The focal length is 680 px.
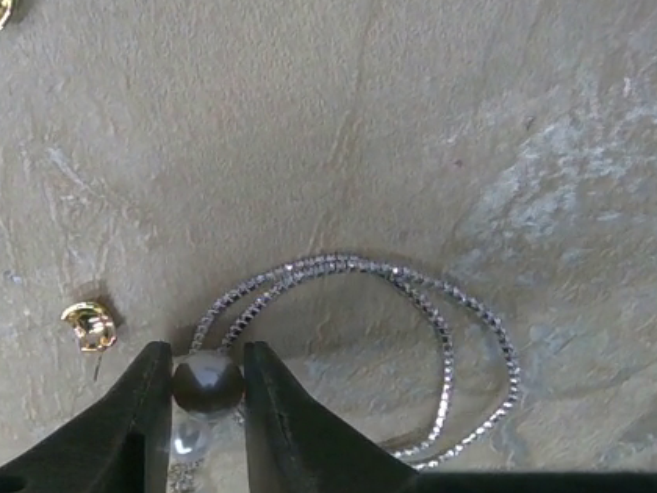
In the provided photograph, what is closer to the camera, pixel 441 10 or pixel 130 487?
pixel 130 487

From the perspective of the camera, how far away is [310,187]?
0.448 feet

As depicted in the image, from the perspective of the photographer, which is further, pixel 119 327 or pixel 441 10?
pixel 119 327

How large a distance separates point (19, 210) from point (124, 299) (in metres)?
0.029

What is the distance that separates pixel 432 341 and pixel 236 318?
43mm

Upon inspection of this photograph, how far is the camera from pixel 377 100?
13.0 cm

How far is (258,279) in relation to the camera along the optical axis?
0.143 meters

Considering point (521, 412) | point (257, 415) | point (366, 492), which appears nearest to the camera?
point (366, 492)

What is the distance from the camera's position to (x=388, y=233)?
143 mm

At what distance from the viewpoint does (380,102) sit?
0.131m

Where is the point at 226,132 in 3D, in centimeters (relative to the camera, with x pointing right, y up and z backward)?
(-2.0, 2.2, -13.0)

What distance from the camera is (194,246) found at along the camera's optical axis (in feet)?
0.459

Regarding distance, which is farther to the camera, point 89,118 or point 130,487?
point 89,118

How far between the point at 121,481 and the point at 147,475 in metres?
0.012

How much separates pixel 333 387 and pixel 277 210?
46mm

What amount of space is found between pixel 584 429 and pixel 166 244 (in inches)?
4.19

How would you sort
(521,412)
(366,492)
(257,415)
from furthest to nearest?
(521,412)
(257,415)
(366,492)

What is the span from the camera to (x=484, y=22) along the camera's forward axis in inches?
4.98

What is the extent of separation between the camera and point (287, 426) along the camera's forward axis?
0.309 ft

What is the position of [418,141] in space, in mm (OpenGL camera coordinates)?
(16, 20, -135)

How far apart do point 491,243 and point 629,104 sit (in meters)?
0.035

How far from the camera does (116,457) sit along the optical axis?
0.079m

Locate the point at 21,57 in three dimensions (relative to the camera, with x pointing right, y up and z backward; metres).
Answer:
(-0.057, 0.035, -0.120)
